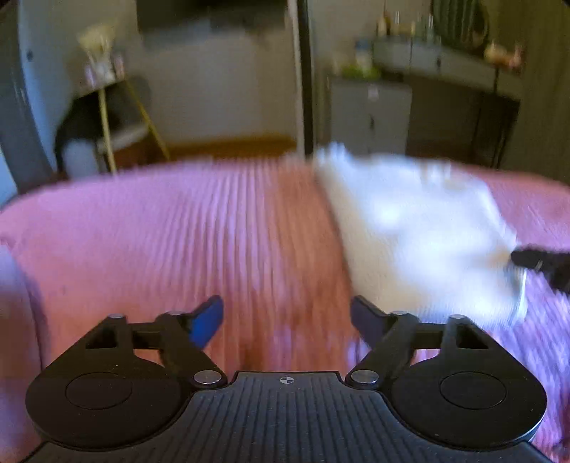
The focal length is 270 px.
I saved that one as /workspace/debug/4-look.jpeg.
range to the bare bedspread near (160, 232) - 30.1 cm
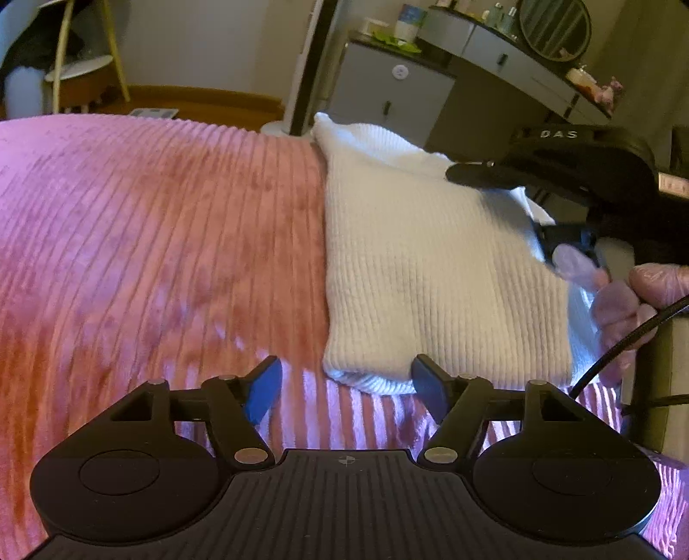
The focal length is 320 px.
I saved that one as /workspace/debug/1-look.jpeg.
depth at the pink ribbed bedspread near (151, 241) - 17.6 cm
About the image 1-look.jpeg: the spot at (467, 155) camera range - 158.4 cm
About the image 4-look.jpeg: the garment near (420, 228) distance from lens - 21.3 cm
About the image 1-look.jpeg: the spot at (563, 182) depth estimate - 13.5 cm
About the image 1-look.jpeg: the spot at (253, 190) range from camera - 23.6 cm
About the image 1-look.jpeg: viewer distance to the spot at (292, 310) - 18.1 cm
